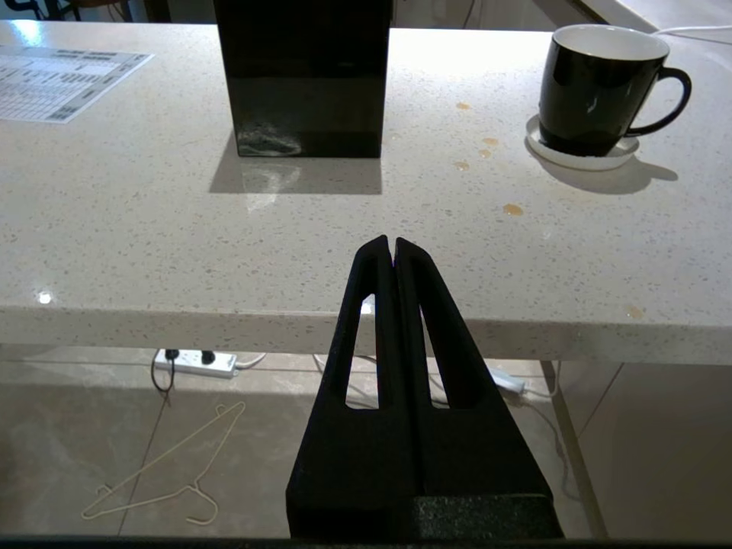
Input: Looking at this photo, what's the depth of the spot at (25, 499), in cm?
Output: 106.1 cm
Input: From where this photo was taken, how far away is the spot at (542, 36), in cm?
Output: 75.6 cm
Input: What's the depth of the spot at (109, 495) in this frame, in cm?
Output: 107.7 cm
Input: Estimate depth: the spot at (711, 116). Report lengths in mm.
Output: 563 mm
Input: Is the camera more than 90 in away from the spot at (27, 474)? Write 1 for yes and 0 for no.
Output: 0
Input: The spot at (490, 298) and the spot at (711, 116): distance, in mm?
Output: 422 mm
